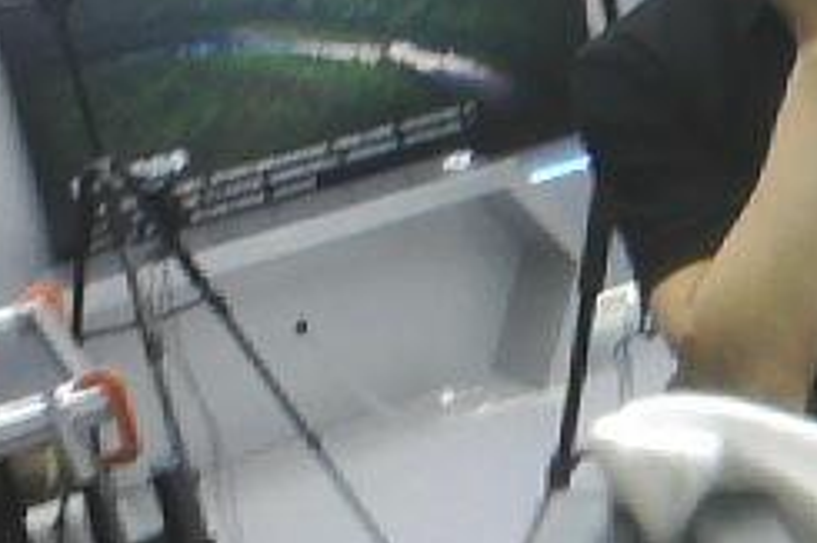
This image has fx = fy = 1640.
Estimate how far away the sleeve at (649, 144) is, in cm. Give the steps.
Real span ~ 17.2 cm
Edges: (604, 38), (699, 258)
Span in pixels = sqrt((699 - 604)**2 + (258 - 38)**2) = 240 px
Distance from the camera = focal length * real span / span in pixels = 1640 * 17.2 / 240 = 117.5 cm
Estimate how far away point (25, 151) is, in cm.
483.4
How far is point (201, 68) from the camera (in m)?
4.91
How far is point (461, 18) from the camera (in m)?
5.11
